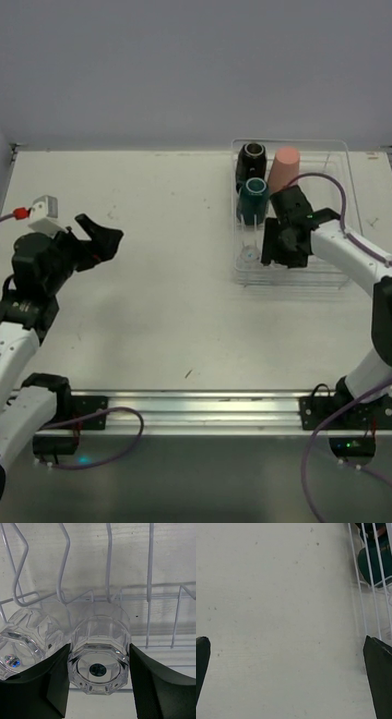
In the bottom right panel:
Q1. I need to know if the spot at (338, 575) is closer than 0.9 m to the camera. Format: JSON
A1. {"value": true}

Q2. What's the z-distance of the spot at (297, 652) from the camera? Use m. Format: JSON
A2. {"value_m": 0.399}

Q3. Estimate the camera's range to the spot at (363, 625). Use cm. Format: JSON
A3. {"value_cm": 49.9}

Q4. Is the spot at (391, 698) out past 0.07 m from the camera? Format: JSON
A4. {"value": true}

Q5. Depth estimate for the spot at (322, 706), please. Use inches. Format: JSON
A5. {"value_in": 15.8}

